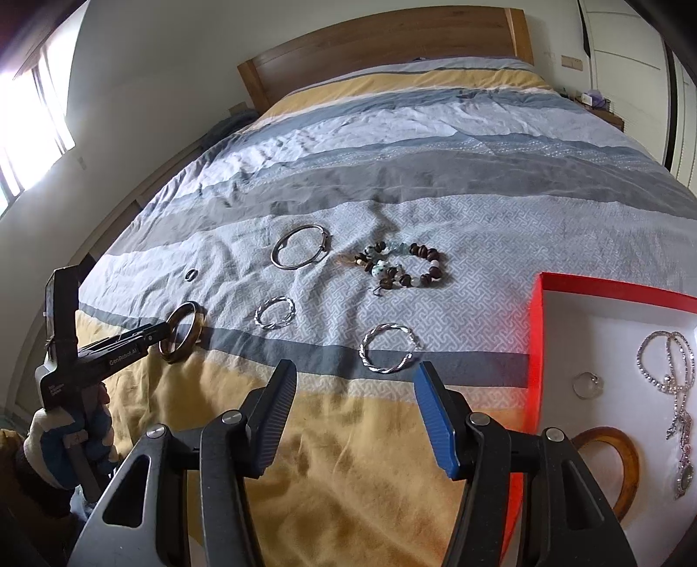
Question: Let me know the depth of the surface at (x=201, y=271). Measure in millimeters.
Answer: 320

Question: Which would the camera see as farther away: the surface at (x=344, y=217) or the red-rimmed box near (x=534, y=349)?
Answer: surface at (x=344, y=217)

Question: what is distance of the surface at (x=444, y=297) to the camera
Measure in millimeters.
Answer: 196

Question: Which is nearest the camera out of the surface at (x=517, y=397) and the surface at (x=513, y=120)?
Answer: surface at (x=517, y=397)

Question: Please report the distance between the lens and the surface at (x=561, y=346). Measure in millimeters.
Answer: 141

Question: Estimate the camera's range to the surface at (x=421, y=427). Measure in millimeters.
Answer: 144

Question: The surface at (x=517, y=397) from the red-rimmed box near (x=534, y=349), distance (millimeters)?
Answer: 31

